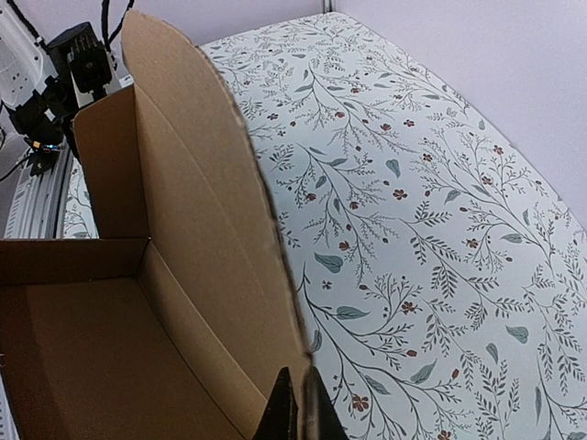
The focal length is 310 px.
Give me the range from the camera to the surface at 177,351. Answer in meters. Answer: 0.261 m.
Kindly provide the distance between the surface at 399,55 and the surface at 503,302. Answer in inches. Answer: 20.2 in.
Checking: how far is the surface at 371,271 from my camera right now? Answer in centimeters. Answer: 32.0 cm.
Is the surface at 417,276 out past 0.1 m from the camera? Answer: Yes.
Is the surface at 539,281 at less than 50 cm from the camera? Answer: Yes.
